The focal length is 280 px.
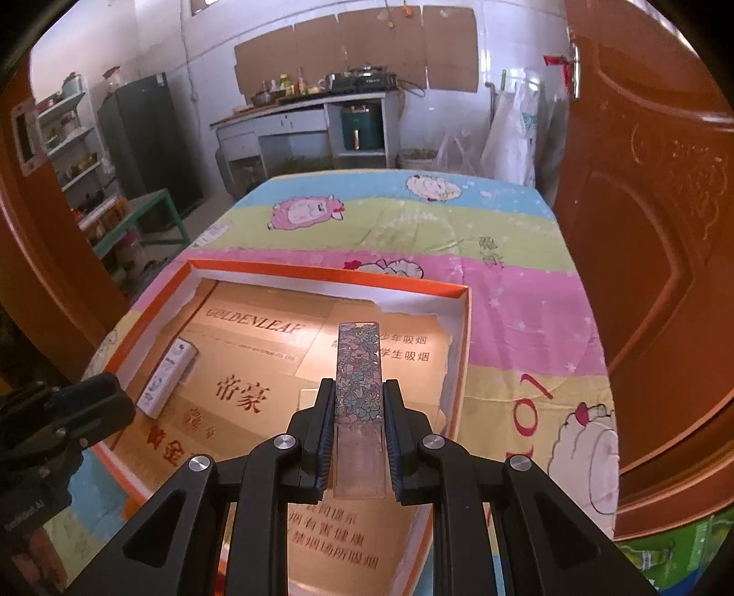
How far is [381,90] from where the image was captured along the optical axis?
1.11 meters

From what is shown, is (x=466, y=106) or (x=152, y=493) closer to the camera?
(x=152, y=493)

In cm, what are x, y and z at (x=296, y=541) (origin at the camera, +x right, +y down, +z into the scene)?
(-3.8, 13.2, 12.2)

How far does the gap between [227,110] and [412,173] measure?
2.34m

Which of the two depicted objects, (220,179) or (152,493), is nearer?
(152,493)

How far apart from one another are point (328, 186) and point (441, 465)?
1.512 feet

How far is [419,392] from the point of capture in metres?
0.18

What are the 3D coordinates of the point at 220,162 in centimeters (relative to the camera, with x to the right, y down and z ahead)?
(-111.5, -119.1, 179.4)

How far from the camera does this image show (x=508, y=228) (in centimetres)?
31.2

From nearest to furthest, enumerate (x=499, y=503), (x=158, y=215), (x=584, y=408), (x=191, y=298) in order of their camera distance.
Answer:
1. (x=499, y=503)
2. (x=584, y=408)
3. (x=191, y=298)
4. (x=158, y=215)

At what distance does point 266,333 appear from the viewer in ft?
0.75

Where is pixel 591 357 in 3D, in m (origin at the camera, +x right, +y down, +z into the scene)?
(0.193, 0.037, 0.179)

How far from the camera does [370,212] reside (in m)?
0.36

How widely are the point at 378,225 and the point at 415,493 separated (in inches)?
12.18

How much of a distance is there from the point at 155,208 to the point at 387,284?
261.3cm

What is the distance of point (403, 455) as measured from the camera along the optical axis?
74 mm

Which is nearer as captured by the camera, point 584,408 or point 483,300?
point 584,408

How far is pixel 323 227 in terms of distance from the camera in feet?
1.14

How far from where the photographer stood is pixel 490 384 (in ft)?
0.59

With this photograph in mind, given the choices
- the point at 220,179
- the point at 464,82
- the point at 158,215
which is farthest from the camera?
the point at 220,179

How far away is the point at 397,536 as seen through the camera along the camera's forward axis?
12.1 centimetres

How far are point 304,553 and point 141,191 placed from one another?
2.69 metres

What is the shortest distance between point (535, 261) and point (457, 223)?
10.8cm
